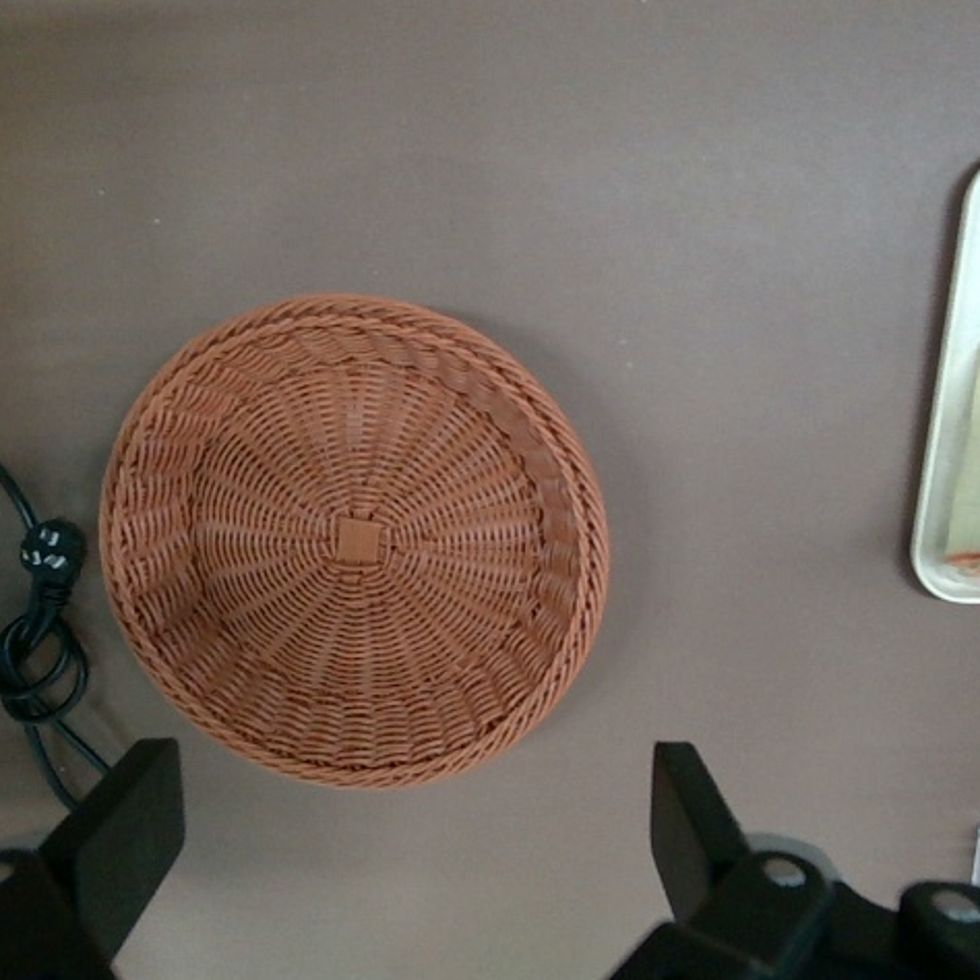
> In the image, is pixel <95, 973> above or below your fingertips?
below
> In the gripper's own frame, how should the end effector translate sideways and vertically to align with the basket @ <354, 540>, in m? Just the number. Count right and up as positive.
(-0.065, -0.031)
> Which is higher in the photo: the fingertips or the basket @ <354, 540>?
the basket @ <354, 540>
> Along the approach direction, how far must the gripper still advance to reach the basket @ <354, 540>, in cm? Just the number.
33.0
